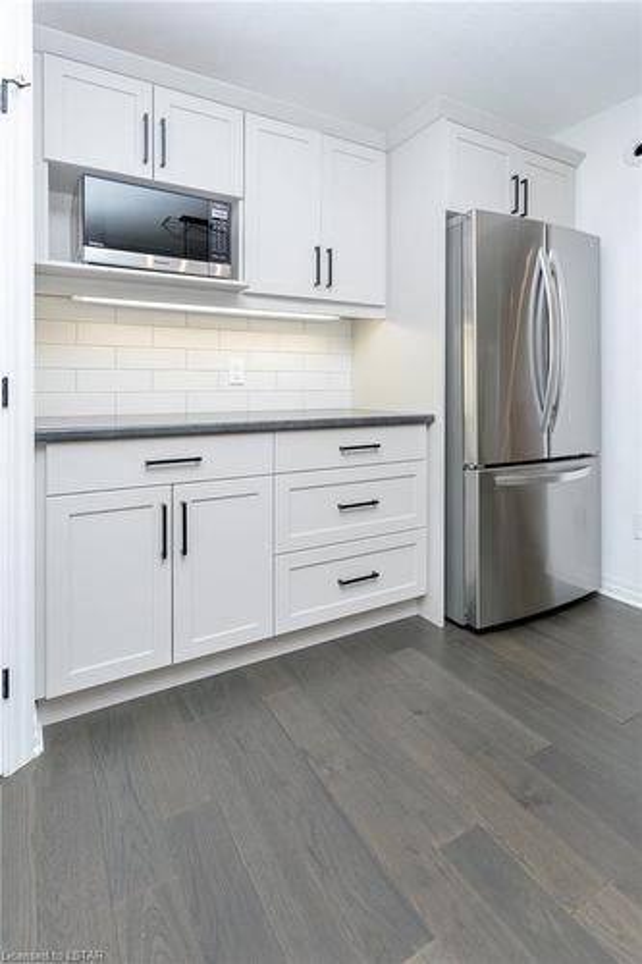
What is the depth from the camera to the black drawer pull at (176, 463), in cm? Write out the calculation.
Edge pixels: (144, 464), (202, 460)
Real size parallel to the image plane: about 19.2 cm
Size in the image = sqrt((202 - 144)^2 + (464 - 460)^2) = 58 px
Focal length: about 540 px
Distance from the camera = focal length * real size / size in the image = 540 * 19.2 / 58 = 178.8 cm
